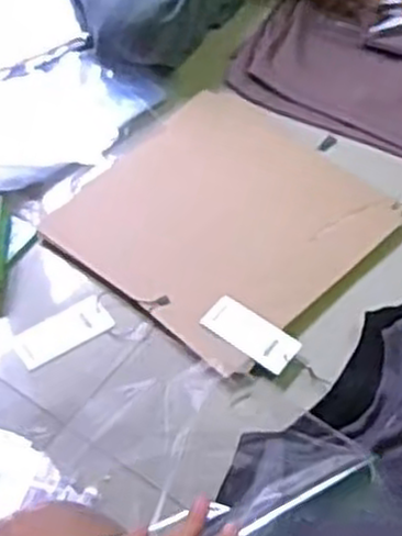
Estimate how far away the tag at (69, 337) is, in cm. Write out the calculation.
Edges: (18, 356), (106, 309)
Real span ≈ 9.2 cm
Span in pixels = √((106 - 18)² + (356 - 309)²) = 100 px
Focal length ≈ 840 px
Depth = focal length · real span / span in pixels = 840 · 9.2 / 100 = 77.3 cm
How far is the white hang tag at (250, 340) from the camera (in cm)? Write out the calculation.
Edges: (210, 308), (290, 361)
Real span ≈ 8.8 cm
Span in pixels = √((290 - 210)² + (361 - 308)²) = 96 px
Depth = focal length · real span / span in pixels = 840 · 8.8 / 96 = 77.0 cm
